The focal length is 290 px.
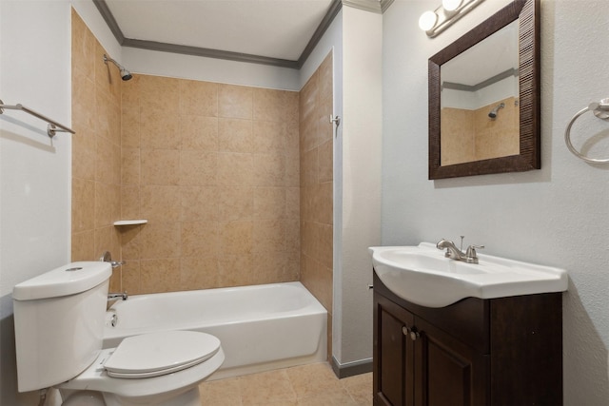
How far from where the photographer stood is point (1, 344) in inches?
41.1

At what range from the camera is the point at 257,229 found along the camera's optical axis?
266 centimetres

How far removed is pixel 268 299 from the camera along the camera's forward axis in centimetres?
258

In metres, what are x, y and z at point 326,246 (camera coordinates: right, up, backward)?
(0.16, -0.32, -2.09)

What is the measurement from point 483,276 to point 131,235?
8.12ft

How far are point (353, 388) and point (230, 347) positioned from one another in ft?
2.70

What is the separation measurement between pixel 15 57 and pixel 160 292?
188cm

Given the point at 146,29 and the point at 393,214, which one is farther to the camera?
the point at 146,29

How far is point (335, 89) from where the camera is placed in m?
1.96

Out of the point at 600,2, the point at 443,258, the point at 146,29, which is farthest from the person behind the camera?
the point at 146,29

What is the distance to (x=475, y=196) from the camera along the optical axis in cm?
124

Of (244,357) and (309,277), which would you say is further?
(309,277)

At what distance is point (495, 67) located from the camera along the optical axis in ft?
3.76

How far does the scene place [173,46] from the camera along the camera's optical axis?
7.91ft

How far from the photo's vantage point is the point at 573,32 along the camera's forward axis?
889mm

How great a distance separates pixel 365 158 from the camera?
75.2 inches

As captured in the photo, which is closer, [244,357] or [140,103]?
[244,357]

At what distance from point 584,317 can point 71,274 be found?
1818mm

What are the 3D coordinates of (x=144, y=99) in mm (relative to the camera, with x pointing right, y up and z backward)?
(-1331, 861, -2373)

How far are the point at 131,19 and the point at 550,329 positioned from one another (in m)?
2.90

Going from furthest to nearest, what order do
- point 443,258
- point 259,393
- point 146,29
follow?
point 146,29, point 259,393, point 443,258

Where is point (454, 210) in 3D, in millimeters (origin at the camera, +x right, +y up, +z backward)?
(711, -36, -1356)

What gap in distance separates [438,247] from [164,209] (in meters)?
2.14
